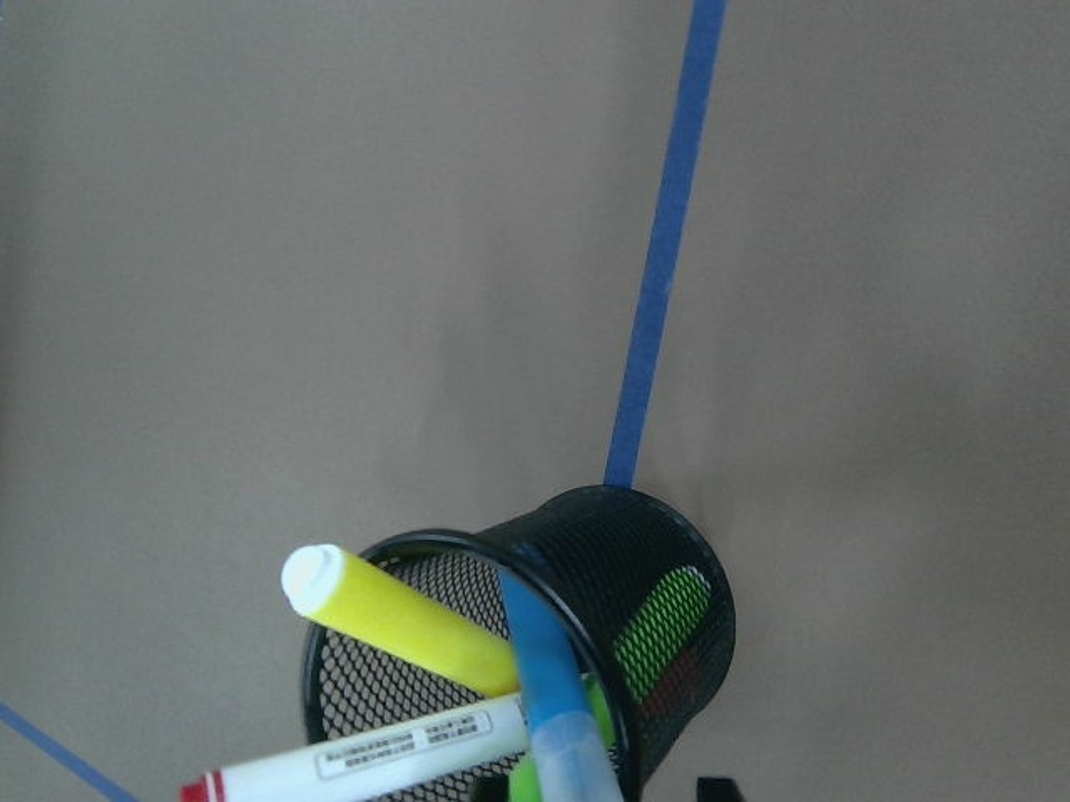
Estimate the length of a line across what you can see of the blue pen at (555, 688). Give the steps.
True size ≈ 1.4 cm
Edge pixels: (523, 699), (580, 680)
Size in the image = sqrt((580 - 523)^2 + (699 - 680)^2) = 60 px
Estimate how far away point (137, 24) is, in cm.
35.4
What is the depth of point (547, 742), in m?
0.163
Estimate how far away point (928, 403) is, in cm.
21.0
